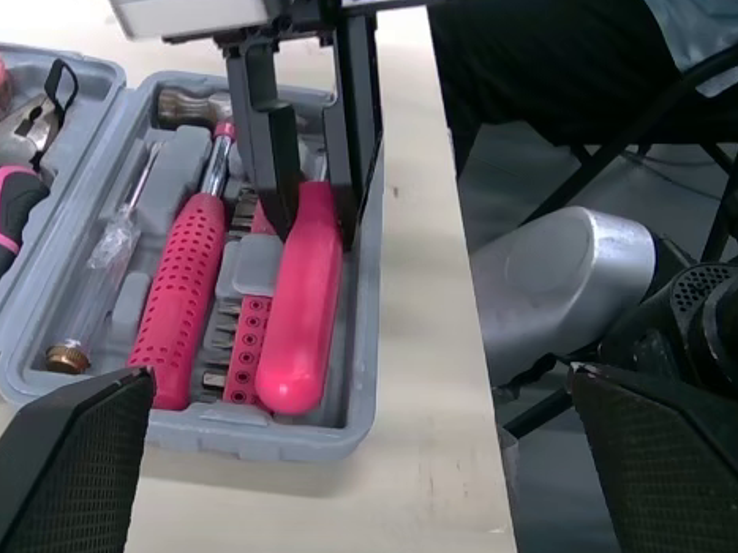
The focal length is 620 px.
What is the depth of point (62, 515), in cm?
6.7
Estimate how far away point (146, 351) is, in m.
0.202
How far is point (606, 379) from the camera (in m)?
0.092
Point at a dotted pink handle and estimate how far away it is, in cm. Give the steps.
Position in the image: (171, 324)
Edge pixels: (150, 294), (208, 307)
Size in pixels = √((208 − 150)² + (307 − 294)²) = 59 px
Real size ≈ 2.1 cm
Distance from the camera = focal length × real size ÷ size in pixels = 620 × 2.1 ÷ 59 = 22.1 cm
